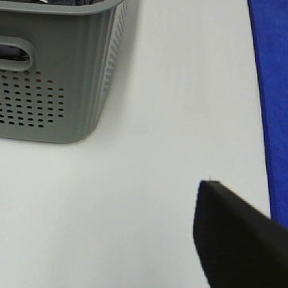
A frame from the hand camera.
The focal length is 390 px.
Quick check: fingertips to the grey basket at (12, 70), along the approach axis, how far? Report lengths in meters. 0.221 meters
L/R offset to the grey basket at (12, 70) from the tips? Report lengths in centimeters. 6.2 centimeters to the left
